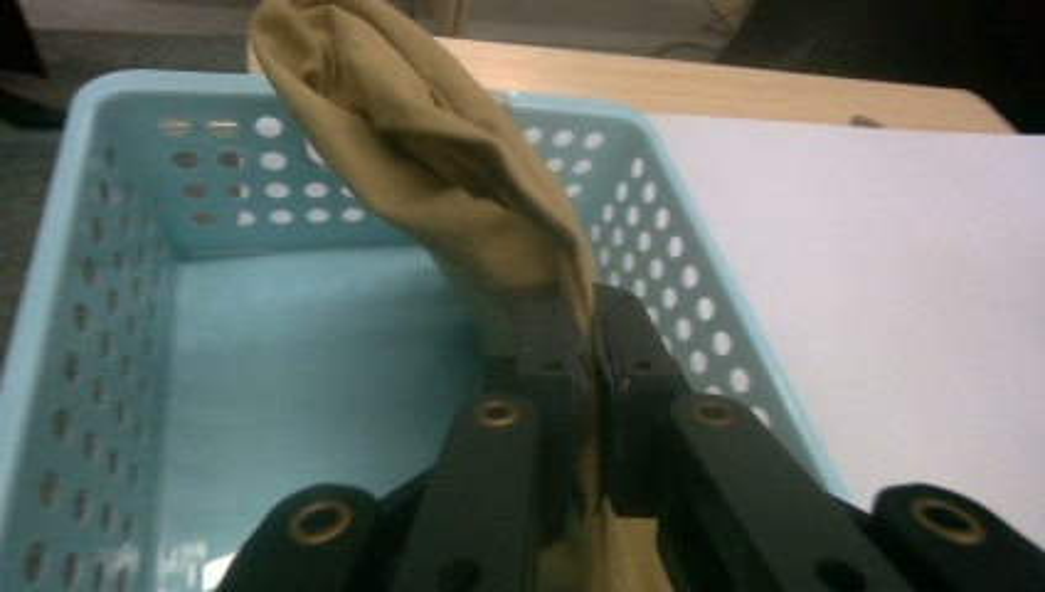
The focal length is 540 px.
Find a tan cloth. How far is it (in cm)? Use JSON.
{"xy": [422, 144], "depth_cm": 10.1}
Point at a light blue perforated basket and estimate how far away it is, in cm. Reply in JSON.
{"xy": [245, 356], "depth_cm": 21.4}
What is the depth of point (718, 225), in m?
0.345
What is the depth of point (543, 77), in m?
0.412
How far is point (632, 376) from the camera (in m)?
0.078
